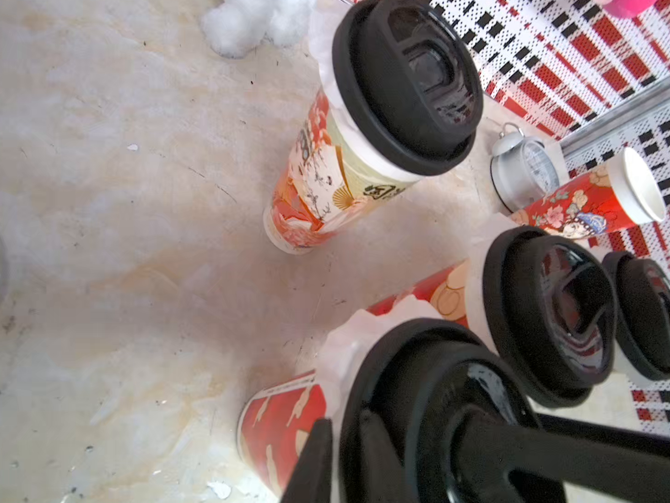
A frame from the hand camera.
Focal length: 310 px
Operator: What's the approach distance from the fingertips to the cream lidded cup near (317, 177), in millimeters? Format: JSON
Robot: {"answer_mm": 123}
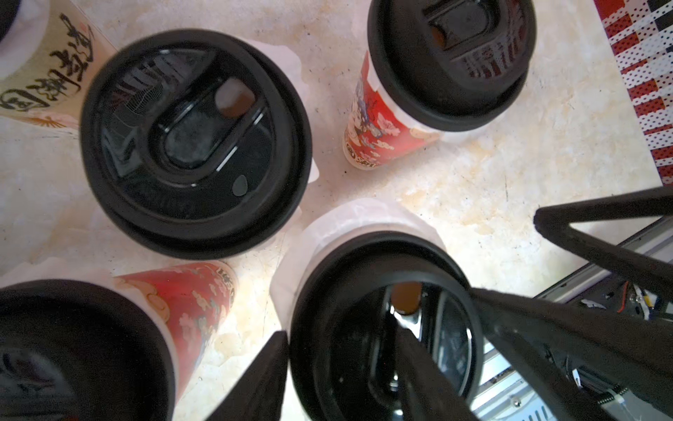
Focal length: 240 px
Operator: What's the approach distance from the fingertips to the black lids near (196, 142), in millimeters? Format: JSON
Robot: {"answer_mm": 28}
